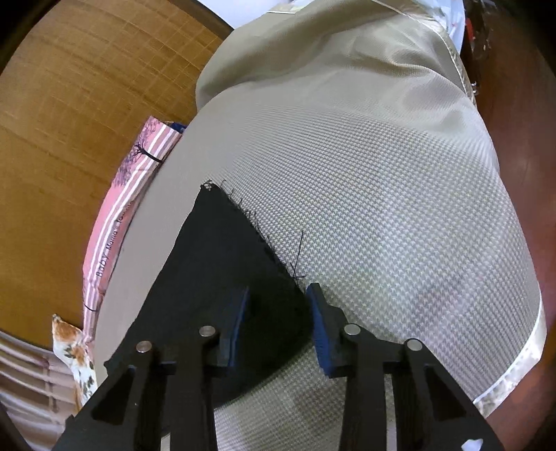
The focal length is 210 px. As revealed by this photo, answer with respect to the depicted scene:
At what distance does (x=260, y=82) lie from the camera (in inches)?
14.46

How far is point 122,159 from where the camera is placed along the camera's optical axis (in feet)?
1.634

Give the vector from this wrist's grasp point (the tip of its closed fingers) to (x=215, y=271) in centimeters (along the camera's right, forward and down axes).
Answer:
(-4.9, 3.5, -0.8)

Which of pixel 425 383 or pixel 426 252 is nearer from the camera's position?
pixel 425 383

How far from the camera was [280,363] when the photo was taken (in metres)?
0.106

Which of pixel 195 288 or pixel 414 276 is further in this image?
pixel 195 288

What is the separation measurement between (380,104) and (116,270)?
2.212ft

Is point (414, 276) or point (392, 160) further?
point (392, 160)

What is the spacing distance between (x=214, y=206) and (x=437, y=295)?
0.187 m

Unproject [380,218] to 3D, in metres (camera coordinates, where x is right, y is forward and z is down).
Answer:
(0.055, 0.103, -0.009)

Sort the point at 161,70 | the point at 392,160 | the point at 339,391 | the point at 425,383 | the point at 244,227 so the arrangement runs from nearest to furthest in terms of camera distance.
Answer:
1. the point at 425,383
2. the point at 339,391
3. the point at 392,160
4. the point at 244,227
5. the point at 161,70

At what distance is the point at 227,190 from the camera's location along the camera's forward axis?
0.677 feet

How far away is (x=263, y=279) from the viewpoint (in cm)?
13.2

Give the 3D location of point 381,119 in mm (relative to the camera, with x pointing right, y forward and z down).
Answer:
(76, 124, -84)

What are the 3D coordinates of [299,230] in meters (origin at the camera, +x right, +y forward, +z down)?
(0.014, 0.132, -0.003)

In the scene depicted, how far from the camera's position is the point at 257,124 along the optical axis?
224 mm

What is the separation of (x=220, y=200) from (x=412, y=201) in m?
0.157

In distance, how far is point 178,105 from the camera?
0.477 m

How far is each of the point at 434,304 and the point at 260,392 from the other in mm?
110

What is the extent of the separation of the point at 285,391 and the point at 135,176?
20.52 inches

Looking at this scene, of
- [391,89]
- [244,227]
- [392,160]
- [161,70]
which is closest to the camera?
[392,160]

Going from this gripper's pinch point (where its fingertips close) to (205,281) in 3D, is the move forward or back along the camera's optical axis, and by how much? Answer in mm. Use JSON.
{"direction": "forward", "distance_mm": 39}

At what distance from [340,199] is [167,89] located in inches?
23.73

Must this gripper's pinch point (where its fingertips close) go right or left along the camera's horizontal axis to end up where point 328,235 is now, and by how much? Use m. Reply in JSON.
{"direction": "right", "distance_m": 0.028}

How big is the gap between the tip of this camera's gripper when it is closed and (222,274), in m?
0.052

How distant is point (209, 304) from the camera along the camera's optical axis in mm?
156

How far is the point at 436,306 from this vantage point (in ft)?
0.238
